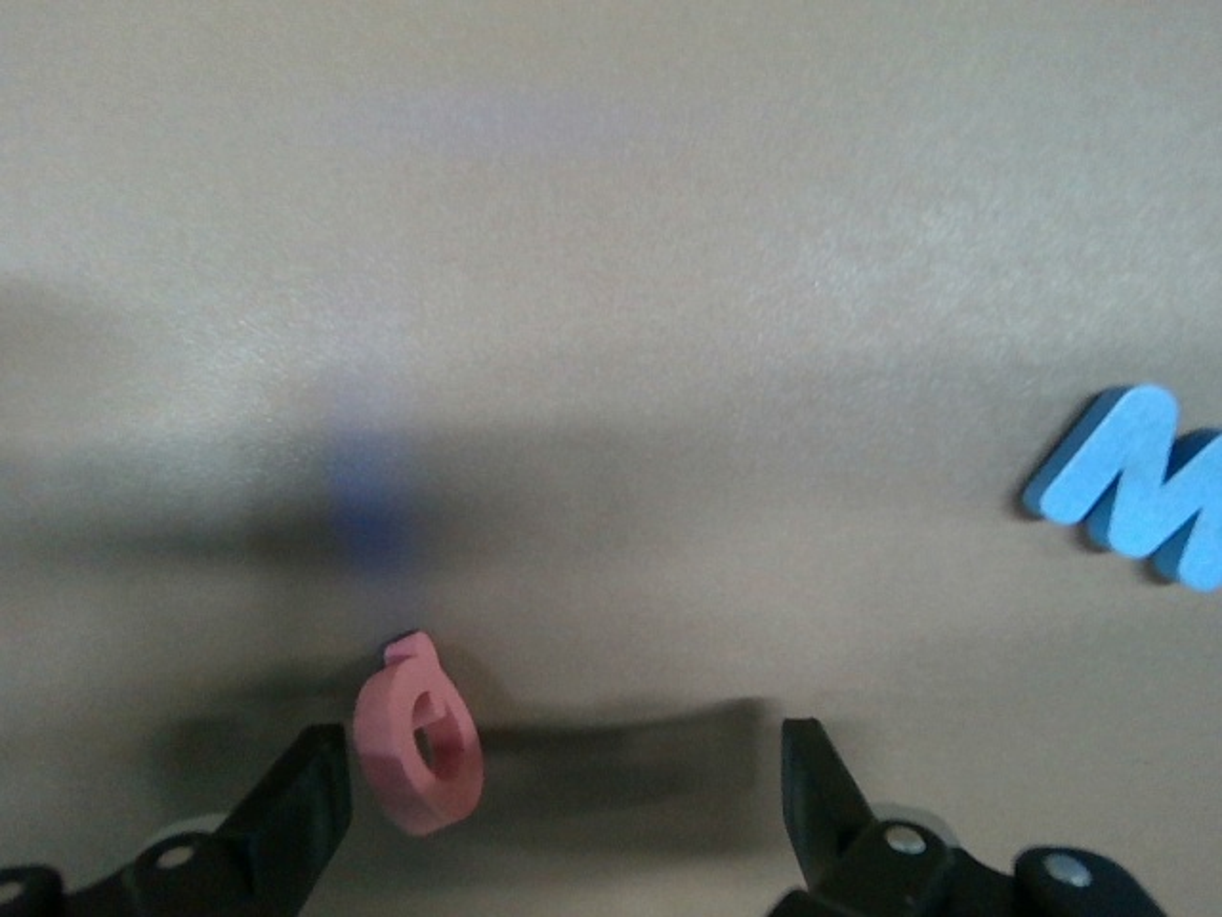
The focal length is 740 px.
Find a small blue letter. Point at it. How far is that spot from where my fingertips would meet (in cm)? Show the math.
Where the fingertips would meet: at (566, 730), depth ~ 16.4 cm
Small blue letter: at (1142, 486), depth ~ 14.1 cm
Forward = object depth - fingertip depth = 14.1 - 16.4 = -2.3 cm
Right of the fingertips ~ 11.2 cm
Down from the fingertips ~ -5.5 cm
Total distance = sqrt(forward**2 + right**2 + down**2) = sqrt((-2.3)**2 + 11.2**2 + (-5.5)**2) = 12.7 cm
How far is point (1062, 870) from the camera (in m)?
0.094
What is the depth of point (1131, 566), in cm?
14.9
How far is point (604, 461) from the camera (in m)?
0.153
